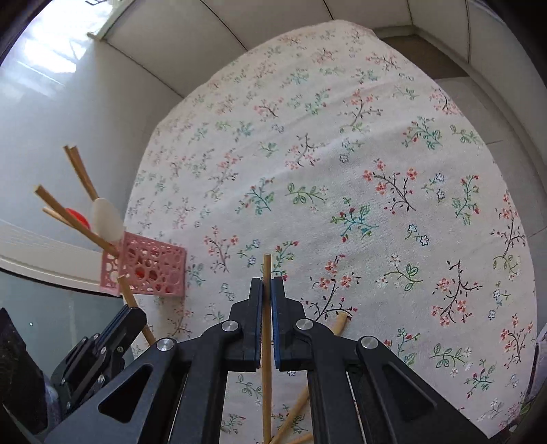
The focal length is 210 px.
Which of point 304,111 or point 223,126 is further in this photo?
point 223,126

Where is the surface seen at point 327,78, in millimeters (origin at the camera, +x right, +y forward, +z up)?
(89, 240, 226)

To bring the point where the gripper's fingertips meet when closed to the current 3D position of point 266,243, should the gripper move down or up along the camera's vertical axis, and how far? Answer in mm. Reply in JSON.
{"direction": "up", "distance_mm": 23}

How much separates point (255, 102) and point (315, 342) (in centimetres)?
34.2

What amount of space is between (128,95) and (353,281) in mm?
920

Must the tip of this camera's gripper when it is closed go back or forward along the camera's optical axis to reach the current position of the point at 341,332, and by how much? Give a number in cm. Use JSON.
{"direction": "forward", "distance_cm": 3.1}

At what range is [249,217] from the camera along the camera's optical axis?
0.238 m

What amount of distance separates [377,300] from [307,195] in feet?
0.400

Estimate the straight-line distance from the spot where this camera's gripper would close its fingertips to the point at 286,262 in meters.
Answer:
0.076

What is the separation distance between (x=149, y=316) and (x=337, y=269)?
0.302 metres

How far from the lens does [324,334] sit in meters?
0.072

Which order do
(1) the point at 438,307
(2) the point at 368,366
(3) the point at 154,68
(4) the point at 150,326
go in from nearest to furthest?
1. (2) the point at 368,366
2. (1) the point at 438,307
3. (4) the point at 150,326
4. (3) the point at 154,68

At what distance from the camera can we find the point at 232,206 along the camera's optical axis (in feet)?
0.837

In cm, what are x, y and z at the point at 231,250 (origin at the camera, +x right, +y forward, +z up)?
(-4.1, 23.9, -2.2)

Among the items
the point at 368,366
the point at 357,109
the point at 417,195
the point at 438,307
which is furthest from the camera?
the point at 357,109

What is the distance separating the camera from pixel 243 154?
0.277 meters

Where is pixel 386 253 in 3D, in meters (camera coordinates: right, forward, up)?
(0.102, 0.159, -0.020)

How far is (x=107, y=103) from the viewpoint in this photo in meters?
0.467

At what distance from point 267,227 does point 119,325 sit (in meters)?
0.171

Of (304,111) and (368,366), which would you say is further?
(304,111)

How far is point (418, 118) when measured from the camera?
16.1 centimetres

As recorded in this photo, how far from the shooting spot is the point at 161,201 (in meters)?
0.352

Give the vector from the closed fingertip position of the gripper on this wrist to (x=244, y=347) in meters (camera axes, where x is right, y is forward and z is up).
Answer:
(-0.010, -0.055, -0.010)

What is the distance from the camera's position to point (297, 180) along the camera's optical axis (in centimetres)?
21.8

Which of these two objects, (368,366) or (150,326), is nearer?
(368,366)

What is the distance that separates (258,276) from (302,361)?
14.8cm

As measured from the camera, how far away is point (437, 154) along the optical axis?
5.77 inches
